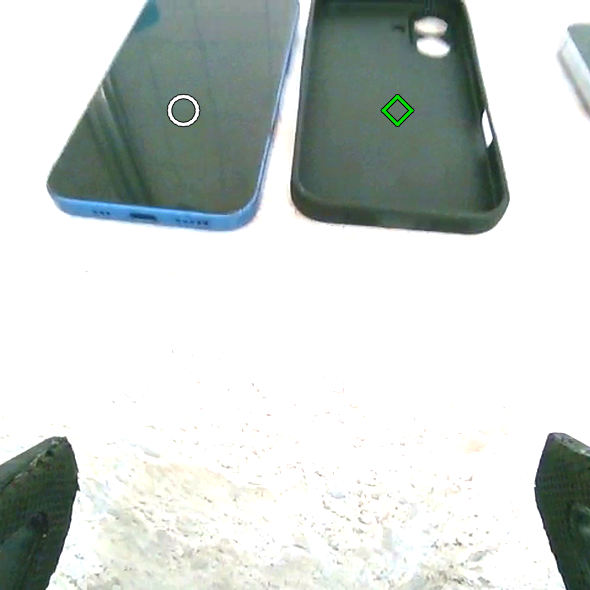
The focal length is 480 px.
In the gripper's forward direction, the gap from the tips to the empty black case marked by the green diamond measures one hundred thirty-two millimetres.
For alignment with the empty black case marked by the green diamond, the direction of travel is right.
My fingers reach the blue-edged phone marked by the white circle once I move forty-five millimetres to the left, fifty-three millimetres up and one hundred twenty-one millimetres forward.
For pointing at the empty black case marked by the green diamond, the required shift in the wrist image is up.
